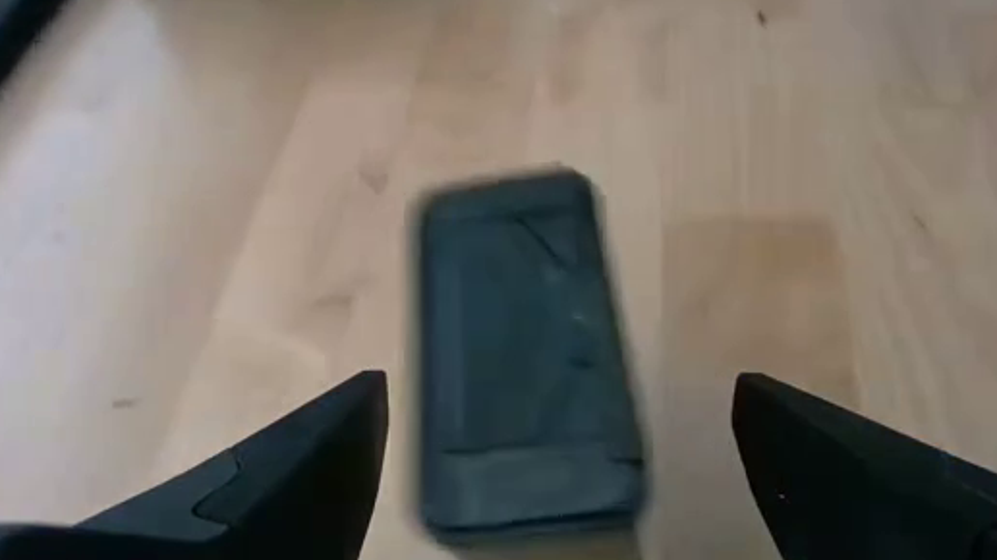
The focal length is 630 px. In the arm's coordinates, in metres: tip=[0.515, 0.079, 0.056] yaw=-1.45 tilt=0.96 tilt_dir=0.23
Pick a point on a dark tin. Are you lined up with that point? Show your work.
Dark tin: pixel (524, 358)
Where the gripper would land if lowered straight down: (561, 410)
Gap right in the picture: about -0.002 m
Gap up in the picture: about -0.004 m
Picture right, in the arm's axes = (cos(yaw), sin(yaw)) = (cos(-1.45), sin(-1.45)) = (0.121, -0.993)
Picture up, in the arm's axes = (-sin(yaw), cos(yaw)) = (0.993, 0.121)
Move = gap right * picture right + gap up * picture up = -0.002 * (0.121, -0.993) + (-0.004) * (0.993, 0.121) = (-0.004, 0.002) m
Target = tip + move = (0.515, 0.079) + (-0.004, 0.002) = (0.511, 0.081) m
Distance to move = sqrt((-0.004)^2 + 0.002^2) = 0.004 m
Lined up (within 0.02 m)? 0.004 < 0.02, so yes
